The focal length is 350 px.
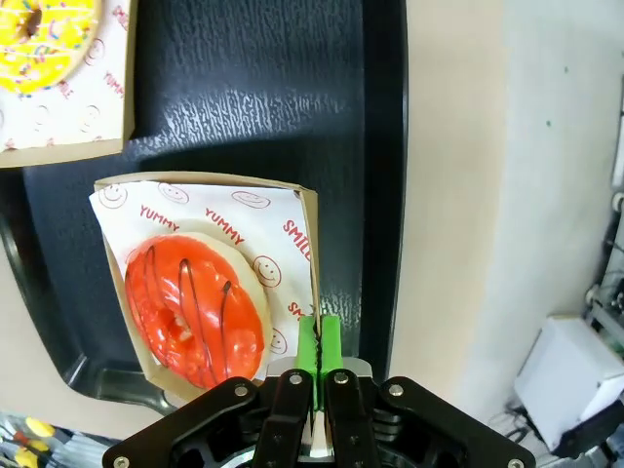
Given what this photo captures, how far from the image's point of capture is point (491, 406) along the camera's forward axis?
169.3 cm

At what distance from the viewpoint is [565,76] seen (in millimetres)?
977

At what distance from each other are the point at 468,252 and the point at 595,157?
1.418m

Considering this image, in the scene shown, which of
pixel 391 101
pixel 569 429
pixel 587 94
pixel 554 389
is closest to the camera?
pixel 391 101

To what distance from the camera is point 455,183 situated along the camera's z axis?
226 mm

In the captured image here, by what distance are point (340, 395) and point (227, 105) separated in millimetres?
170

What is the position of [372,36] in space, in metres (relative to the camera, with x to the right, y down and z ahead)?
(0.035, -0.119, 0.178)

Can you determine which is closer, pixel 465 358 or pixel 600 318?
pixel 465 358

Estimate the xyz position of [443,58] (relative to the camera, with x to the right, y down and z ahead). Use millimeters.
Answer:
(82, -117, 192)

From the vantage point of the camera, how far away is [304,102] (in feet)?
0.645

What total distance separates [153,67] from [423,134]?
0.174 m

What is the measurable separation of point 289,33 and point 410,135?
9.8 centimetres

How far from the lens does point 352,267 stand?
24.2cm

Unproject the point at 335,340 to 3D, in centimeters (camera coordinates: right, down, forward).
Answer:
(0.8, 3.6, 12.6)

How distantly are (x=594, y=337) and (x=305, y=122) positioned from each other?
1796 millimetres

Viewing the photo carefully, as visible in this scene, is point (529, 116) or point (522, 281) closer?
point (529, 116)

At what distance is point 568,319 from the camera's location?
1419 millimetres

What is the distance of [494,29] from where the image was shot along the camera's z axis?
0.183m

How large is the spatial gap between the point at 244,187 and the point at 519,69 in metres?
1.253

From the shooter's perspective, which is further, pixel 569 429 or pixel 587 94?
pixel 569 429

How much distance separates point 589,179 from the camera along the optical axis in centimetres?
115.1

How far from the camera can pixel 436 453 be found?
0.080m

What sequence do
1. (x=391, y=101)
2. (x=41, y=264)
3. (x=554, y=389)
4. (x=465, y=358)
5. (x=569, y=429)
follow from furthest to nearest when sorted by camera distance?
(x=554, y=389) → (x=569, y=429) → (x=465, y=358) → (x=41, y=264) → (x=391, y=101)
